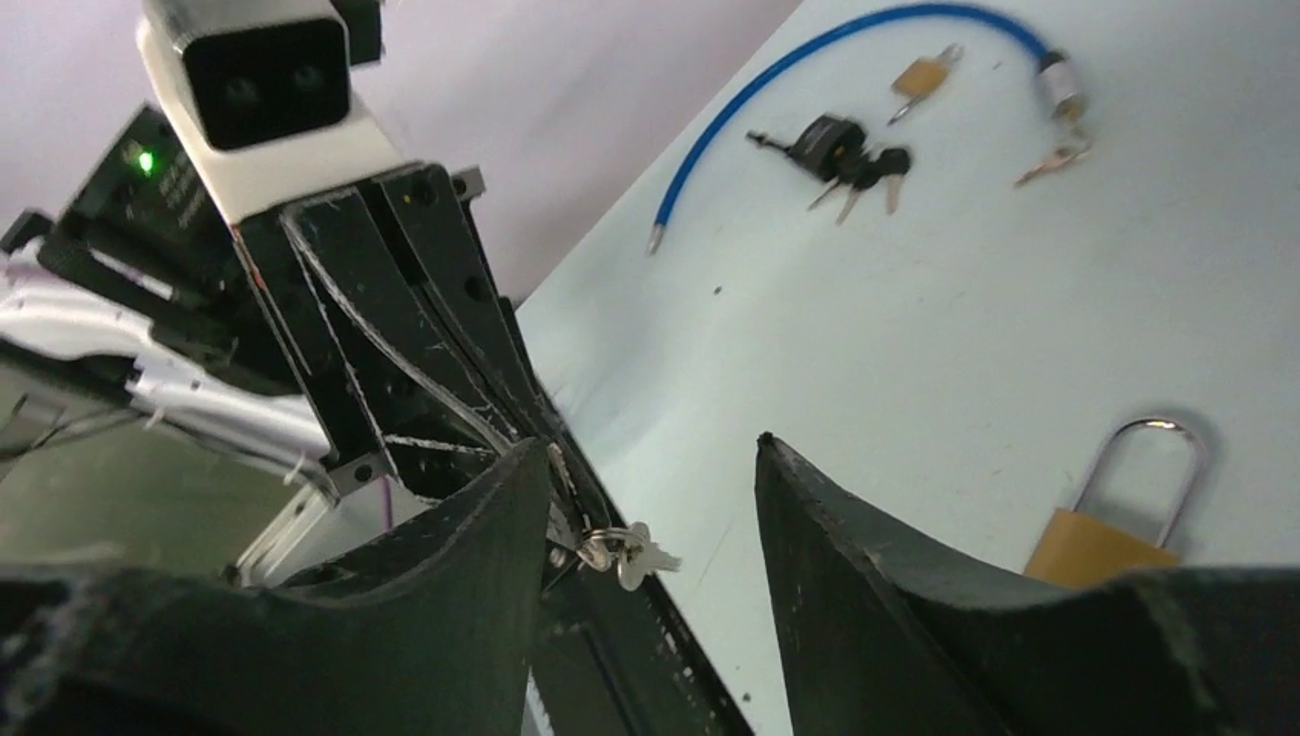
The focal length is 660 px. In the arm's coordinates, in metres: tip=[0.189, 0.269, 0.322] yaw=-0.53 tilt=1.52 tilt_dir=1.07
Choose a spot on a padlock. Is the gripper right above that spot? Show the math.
Padlock: pixel (1086, 551)
Where the gripper would land: (974, 678)
Offset right in the image ≈ 0.072 m
Offset up in the image ≈ 0.051 m
Image right, in the arm's axes = (cos(yaw), sin(yaw)) = (cos(-0.53), sin(-0.53)) = (0.863, -0.506)
Image up, in the arm's axes = (-sin(yaw), cos(yaw)) = (0.506, 0.863)
Move = offset right × image right + offset up × image up = 0.072 × (0.863, -0.506) + 0.051 × (0.506, 0.863) = (0.088, 0.008) m
New position = tip + move = (0.189, 0.269) + (0.088, 0.008) = (0.277, 0.277) m
Distance to move = √(0.088² + 0.008²) = 0.088 m
Lined up (within 0.02 m)? 0.088 ≥ 0.02, so no
